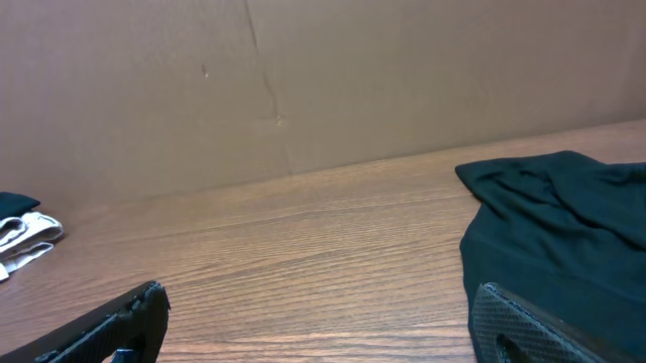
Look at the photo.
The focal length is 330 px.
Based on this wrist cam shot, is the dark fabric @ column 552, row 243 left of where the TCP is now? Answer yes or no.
no
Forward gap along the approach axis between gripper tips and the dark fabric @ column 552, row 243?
20.8 centimetres
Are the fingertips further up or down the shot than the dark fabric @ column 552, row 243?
down
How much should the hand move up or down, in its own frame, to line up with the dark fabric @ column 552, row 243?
down: 12.8 centimetres
